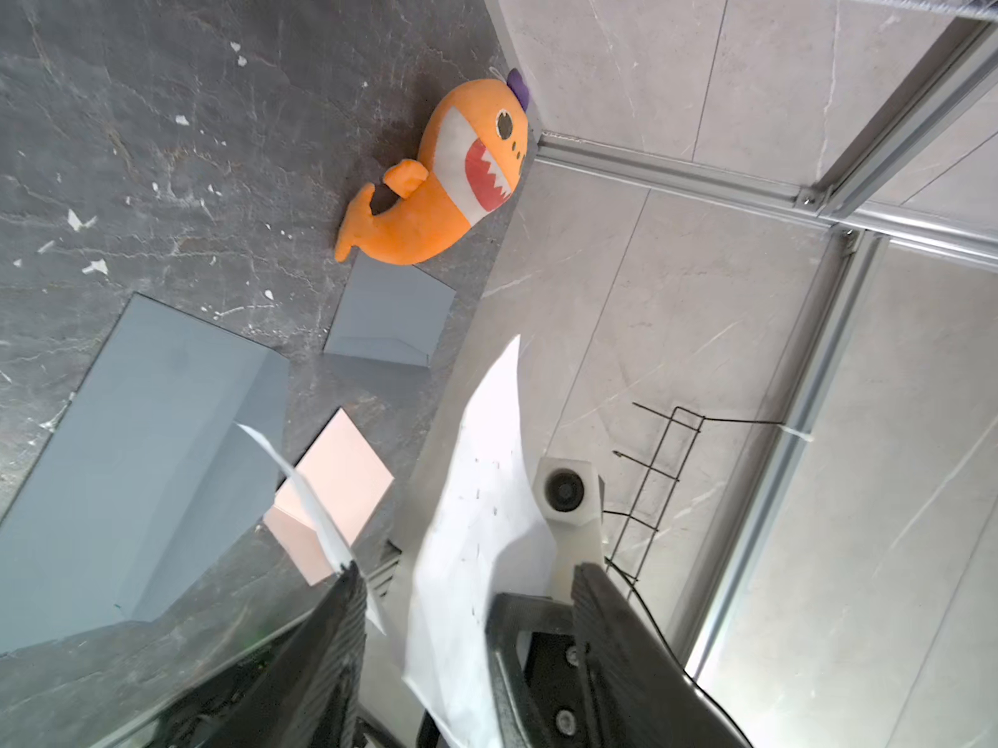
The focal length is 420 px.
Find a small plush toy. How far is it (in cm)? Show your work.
Pixel: (460, 180)
Endpoints: (374, 258), (528, 91)
Size in pixels = √((528 − 374)² + (258 − 91)²) = 227 px
Actual size ≈ 21.6 cm
Depth = focal length × actual size / size in pixels = 420 × 21.6 / 227 = 40.0 cm
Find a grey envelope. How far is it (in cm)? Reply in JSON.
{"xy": [148, 487], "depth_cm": 29.7}
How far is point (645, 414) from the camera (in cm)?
65.4
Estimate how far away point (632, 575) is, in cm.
63.4
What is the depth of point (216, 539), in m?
0.369
